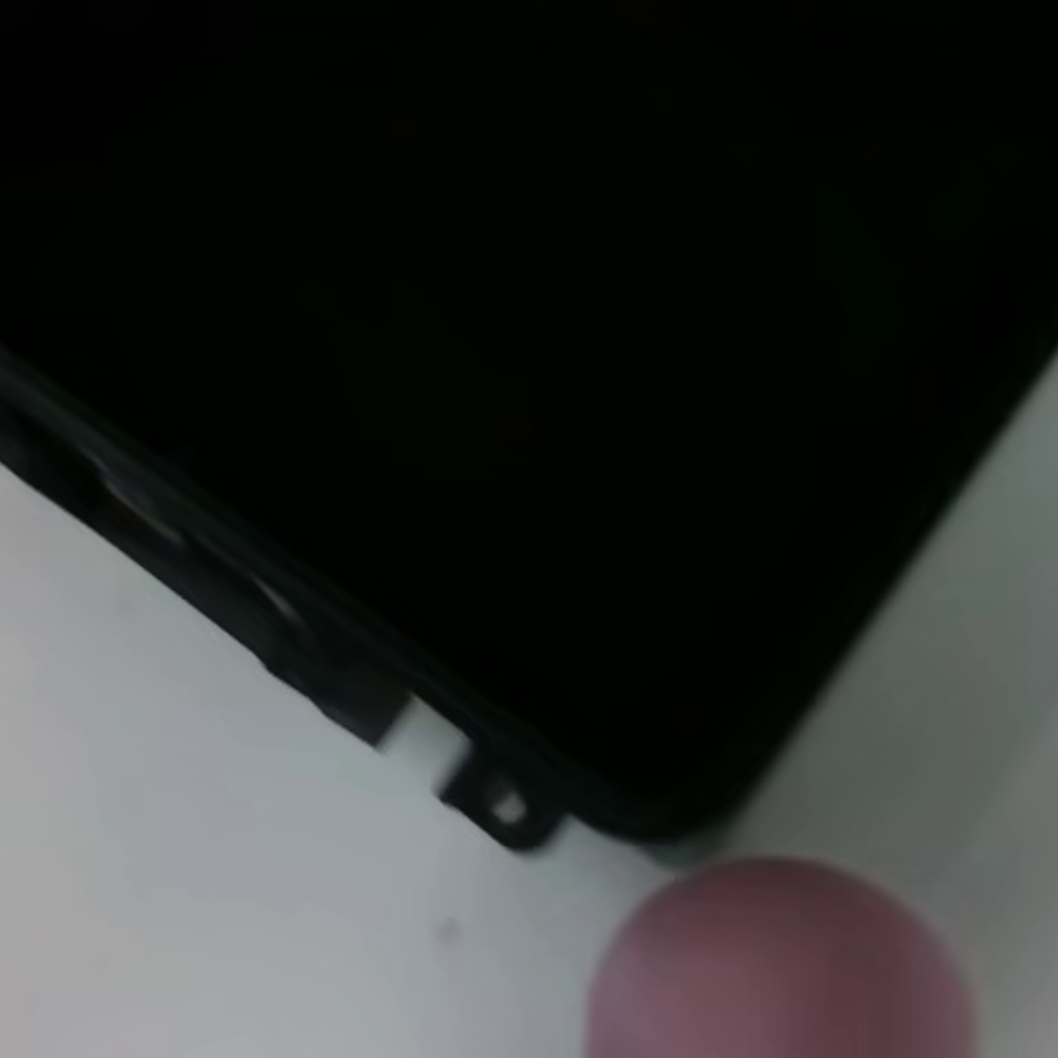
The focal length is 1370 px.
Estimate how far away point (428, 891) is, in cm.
31.0
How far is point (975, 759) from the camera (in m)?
0.28
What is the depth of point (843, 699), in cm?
29.6
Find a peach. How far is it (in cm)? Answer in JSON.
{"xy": [779, 968], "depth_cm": 27.7}
